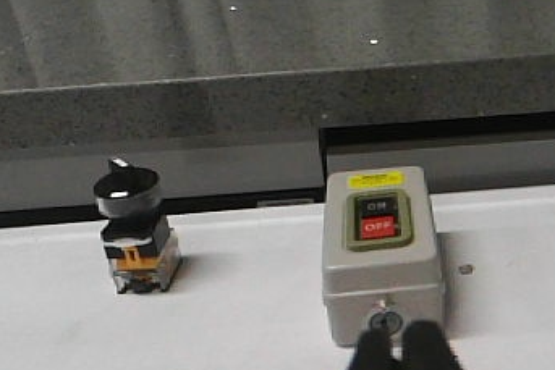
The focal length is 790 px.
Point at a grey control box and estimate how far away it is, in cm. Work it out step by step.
Location: (382, 259)
Endpoints: (322, 262), (437, 244)
Apparent size = √((437 - 322)² + (262 - 244)²) = 116 px
True size ≈ 5.6 cm
Depth = focal length × true size / apparent size = 790 × 5.6 / 116 = 38.1 cm
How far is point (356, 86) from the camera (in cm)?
48.8
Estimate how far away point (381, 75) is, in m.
0.485
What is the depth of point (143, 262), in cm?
44.0
